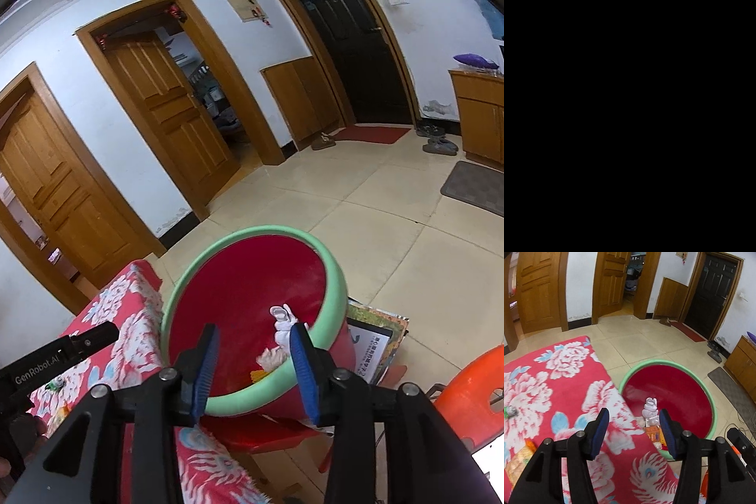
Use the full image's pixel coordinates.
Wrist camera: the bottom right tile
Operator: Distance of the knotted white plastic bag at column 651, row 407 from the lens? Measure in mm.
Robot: 427
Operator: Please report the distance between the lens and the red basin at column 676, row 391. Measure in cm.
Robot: 36.1
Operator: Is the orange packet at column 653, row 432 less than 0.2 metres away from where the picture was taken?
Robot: nope
